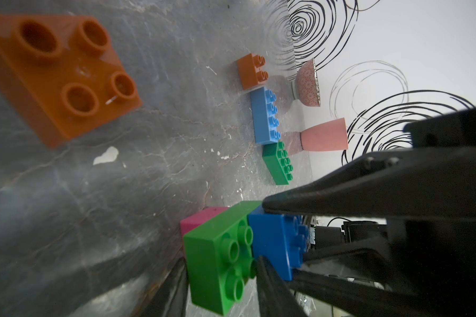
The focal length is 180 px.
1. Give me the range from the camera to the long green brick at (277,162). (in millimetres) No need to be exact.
The z-distance from the camera to the long green brick at (277,162) is 240mm.
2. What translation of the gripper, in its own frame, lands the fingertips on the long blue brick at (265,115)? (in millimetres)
The TCP reaches the long blue brick at (265,115) after a tool-frame translation of 55mm to the right, 36mm up and 156mm forward.
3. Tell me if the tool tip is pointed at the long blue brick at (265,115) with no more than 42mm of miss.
No
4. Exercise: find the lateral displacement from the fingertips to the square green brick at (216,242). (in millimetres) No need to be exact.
With respect to the gripper tips, the lateral displacement of the square green brick at (216,242) is 2mm to the left.
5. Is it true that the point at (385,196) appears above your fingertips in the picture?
Yes.
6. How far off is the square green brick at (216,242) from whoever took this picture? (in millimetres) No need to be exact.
From where the picture was taken, the square green brick at (216,242) is about 77mm away.
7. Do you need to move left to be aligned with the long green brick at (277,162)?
No
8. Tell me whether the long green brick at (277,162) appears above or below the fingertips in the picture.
In the picture, the long green brick at (277,162) is above the fingertips.
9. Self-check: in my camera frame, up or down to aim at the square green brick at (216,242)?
In image space, the end effector points at the square green brick at (216,242) after moving up.
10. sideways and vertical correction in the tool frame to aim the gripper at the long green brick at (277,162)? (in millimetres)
The alignment correction needed for the long green brick at (277,162) in gripper coordinates is 77mm to the right and 22mm down.
